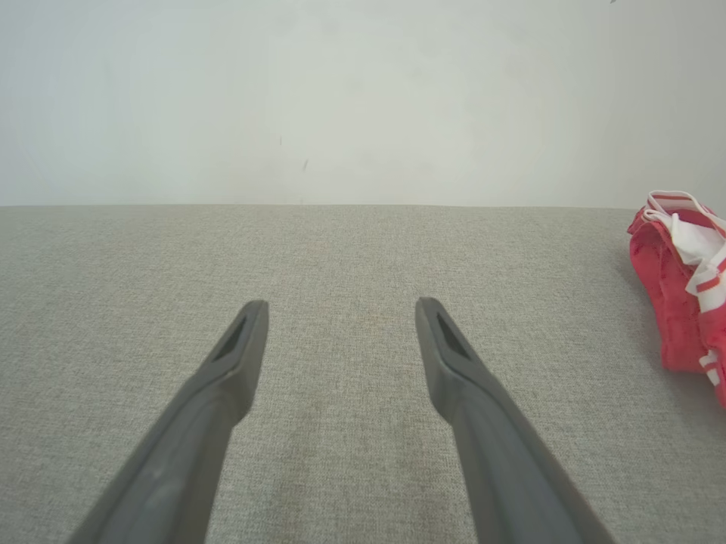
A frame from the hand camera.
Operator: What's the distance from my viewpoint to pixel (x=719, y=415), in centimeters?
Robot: Maybe 17.8 centimeters.
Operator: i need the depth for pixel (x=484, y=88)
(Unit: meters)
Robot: The depth is 0.517 meters.
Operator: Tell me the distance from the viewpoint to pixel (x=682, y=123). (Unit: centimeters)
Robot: It's about 51.3 centimeters away.
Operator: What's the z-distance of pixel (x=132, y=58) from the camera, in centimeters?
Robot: Depth: 52.1 centimeters.
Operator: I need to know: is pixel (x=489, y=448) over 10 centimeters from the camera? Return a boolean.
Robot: false
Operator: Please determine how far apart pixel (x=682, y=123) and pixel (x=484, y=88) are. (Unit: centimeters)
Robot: roughly 27.6 centimeters
